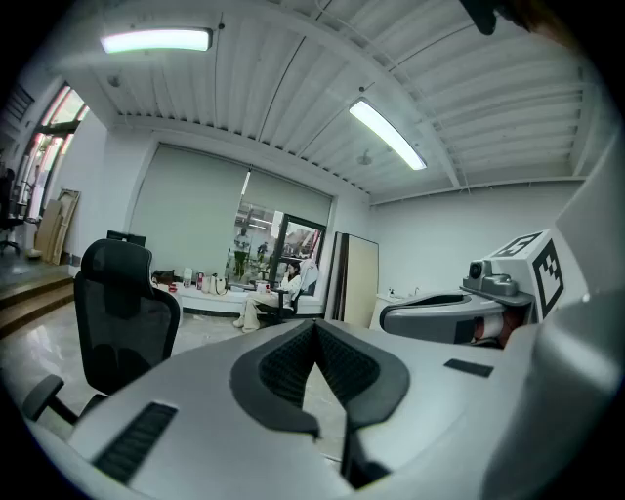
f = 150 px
Tell me how far into the scene the surface at [362, 154] sits, measured from the camera.
2.10 meters
Let me know whether the surface at [283, 263] is farther from the camera than 2 meters.
yes
Depth to the surface at [447, 275], please.
1.95 meters
what is distance of the surface at [397, 215] to the camera
2.95 meters
Which is nearer to the camera, would you say: the surface at [325, 283] or the surface at [437, 258]?
the surface at [437, 258]
What depth would a depth sensor at the camera report for the surface at [256, 147]?
2.13 meters
Estimate, in the real 3D scene, the distance from the surface at [437, 258] to the surface at [397, 215].
1.26 meters
